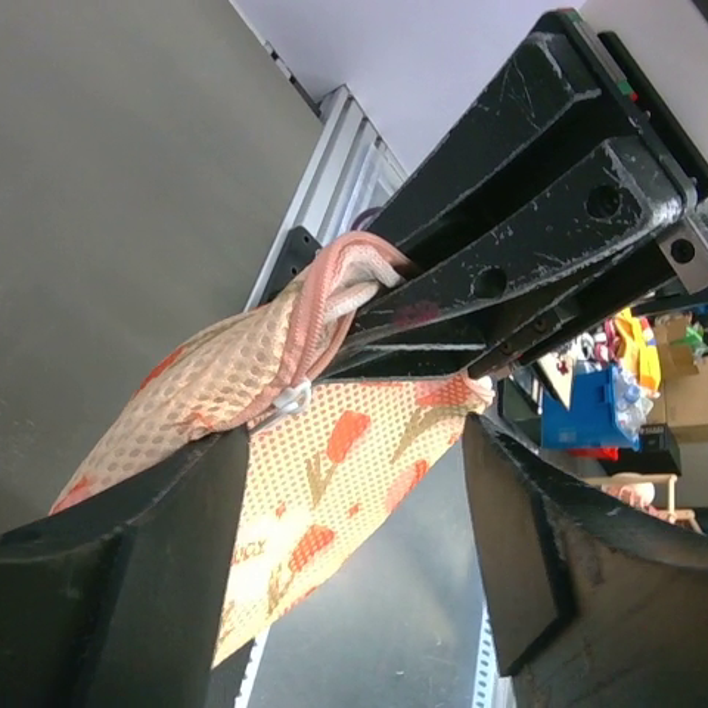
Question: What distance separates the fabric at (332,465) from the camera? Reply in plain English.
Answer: Around 0.215 m.

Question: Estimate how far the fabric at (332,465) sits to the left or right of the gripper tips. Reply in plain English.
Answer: About 0.007 m left, I think.

